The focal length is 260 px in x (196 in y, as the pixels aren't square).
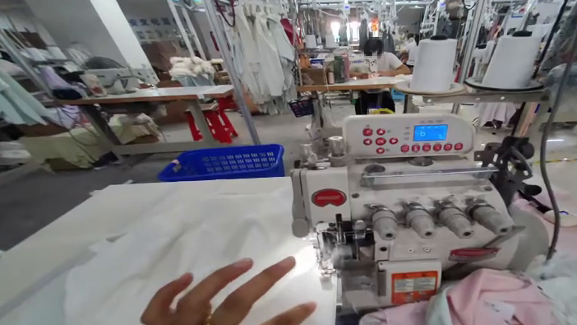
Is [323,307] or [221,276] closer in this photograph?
[221,276]

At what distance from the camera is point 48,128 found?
285.0cm

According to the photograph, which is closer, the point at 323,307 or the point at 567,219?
the point at 323,307

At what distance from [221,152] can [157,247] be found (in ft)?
5.943

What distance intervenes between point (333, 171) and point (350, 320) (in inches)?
10.33

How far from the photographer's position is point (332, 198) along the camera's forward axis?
251mm

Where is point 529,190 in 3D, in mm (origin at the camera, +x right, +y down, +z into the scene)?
(268, 40, 239)

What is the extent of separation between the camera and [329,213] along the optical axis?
257 millimetres

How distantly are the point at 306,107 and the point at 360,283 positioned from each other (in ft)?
6.992

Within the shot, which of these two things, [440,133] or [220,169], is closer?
[440,133]

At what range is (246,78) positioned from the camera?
2892mm

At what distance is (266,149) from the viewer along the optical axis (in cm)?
219.6

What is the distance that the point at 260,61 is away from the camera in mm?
2504

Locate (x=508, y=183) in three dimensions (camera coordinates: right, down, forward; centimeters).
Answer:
(26.8, 3.4, 26.9)

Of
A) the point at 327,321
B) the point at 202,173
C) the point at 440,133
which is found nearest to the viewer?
the point at 327,321

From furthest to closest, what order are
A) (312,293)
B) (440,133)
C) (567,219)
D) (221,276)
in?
1. (567,219)
2. (440,133)
3. (312,293)
4. (221,276)

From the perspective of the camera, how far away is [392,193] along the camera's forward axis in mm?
249

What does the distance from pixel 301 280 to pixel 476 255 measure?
205 mm

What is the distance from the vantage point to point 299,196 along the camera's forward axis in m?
0.258

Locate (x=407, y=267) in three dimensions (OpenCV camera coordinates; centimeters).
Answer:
(12.7, 15.1, 25.8)

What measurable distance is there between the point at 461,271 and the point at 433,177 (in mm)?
174

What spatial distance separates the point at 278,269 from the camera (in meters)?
0.203

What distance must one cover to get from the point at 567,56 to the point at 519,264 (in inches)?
17.98
